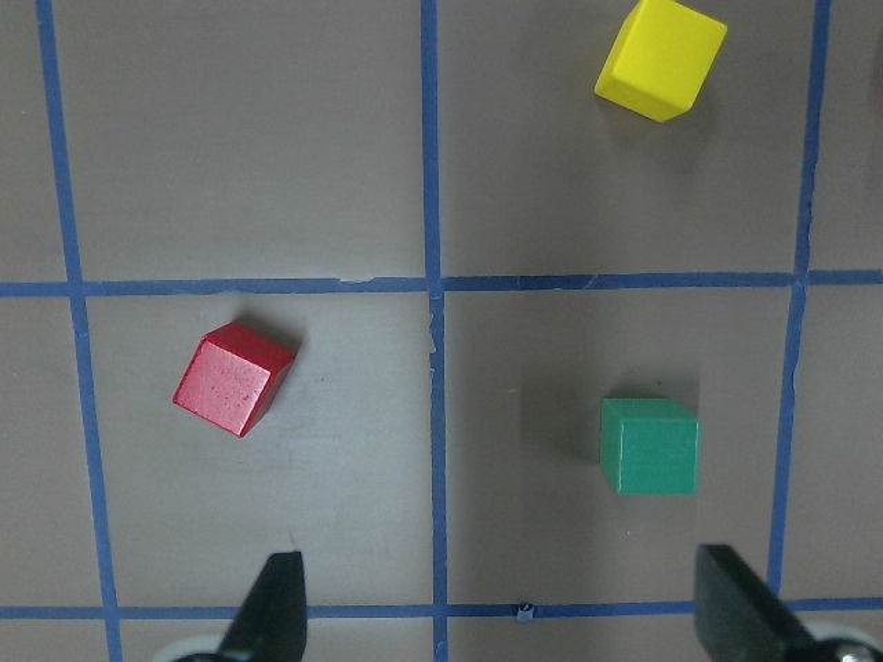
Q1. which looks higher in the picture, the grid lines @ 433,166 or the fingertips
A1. In the picture, the grid lines @ 433,166 appears higher than the fingertips.

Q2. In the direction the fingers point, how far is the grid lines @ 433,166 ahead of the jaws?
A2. 26.8 centimetres ahead.

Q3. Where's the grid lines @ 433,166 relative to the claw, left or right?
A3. Hmm, left.

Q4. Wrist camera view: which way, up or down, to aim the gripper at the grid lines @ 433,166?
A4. Shift up.

